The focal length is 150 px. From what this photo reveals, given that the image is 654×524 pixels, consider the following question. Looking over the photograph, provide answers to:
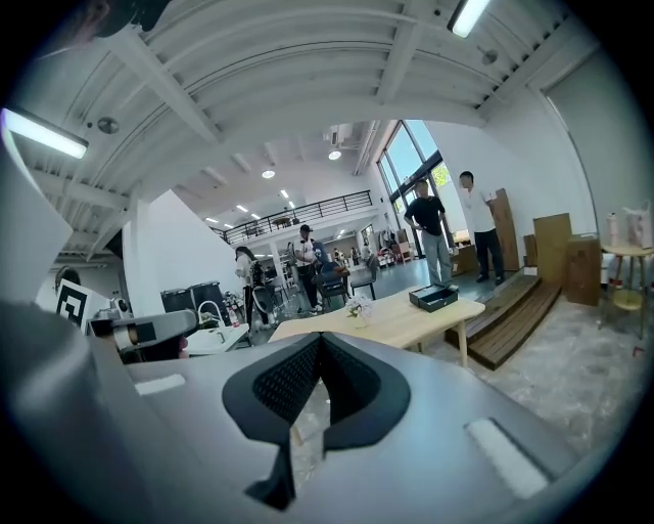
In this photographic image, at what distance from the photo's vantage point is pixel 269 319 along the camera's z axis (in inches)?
97.37

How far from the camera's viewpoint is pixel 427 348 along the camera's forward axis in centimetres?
135.5

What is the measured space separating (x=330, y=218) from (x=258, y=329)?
5.223m

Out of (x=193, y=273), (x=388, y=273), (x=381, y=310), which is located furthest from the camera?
(x=388, y=273)

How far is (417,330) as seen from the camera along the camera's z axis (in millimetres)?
699

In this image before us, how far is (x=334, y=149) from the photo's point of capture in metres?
5.821

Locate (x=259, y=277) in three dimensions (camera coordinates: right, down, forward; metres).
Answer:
(-1.056, 0.290, 2.360)

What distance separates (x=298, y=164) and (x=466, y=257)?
23.016 feet

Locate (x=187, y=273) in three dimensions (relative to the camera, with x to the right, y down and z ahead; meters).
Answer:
(-2.871, 0.293, 2.605)

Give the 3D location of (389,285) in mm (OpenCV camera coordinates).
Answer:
(1397, 547, 3182)

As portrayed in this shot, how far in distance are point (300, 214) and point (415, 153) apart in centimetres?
491.1

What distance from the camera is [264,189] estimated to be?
6.417 meters

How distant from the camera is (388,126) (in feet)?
11.886

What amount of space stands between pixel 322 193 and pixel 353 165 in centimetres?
198.5

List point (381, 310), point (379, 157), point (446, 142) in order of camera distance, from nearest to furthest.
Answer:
point (381, 310), point (446, 142), point (379, 157)

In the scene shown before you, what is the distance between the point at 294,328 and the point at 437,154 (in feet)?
14.456

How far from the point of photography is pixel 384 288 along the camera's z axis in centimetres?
307.8

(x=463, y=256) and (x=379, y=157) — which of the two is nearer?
(x=463, y=256)

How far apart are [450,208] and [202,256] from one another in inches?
242.59

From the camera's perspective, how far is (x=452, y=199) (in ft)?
9.433

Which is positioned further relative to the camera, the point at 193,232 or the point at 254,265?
the point at 193,232

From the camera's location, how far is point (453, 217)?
3.027 metres

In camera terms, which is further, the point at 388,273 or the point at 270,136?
the point at 388,273
